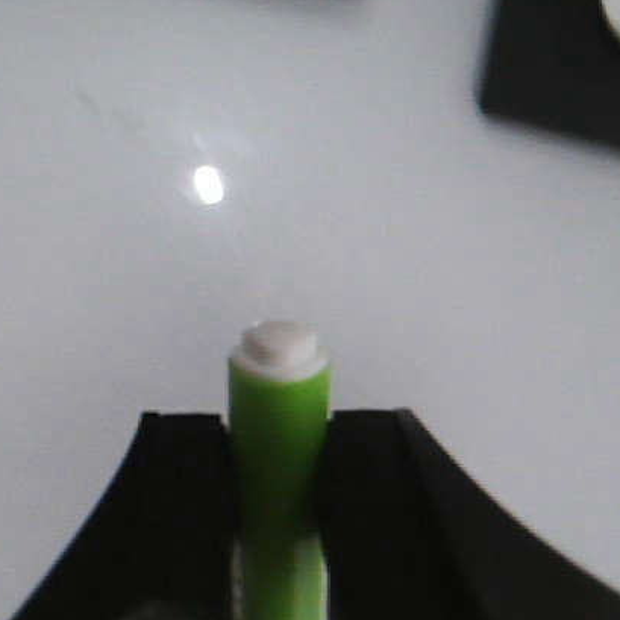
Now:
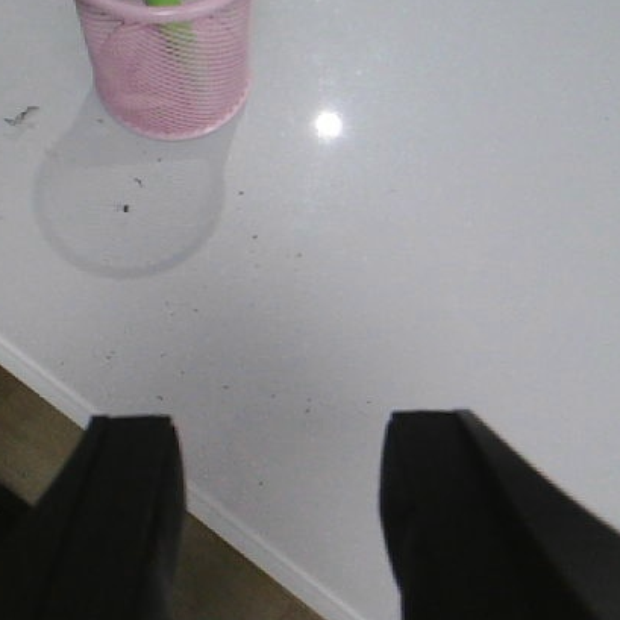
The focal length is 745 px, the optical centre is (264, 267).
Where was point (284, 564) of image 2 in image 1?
out of view
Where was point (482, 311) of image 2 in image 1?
out of view
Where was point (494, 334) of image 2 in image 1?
out of view
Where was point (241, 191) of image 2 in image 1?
out of view
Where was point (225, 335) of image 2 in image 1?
out of view
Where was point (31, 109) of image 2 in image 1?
out of view
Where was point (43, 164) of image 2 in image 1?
out of view
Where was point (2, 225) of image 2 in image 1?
out of view
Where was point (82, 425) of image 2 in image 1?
out of view
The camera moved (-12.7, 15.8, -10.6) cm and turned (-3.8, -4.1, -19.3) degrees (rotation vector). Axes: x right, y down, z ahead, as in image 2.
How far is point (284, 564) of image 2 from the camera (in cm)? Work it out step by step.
Match in image 1: out of view, so can't triangulate
Depth ≈ 31.3 cm
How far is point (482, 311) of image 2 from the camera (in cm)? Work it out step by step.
Match in image 1: out of view, so can't triangulate
Depth ≈ 35.8 cm
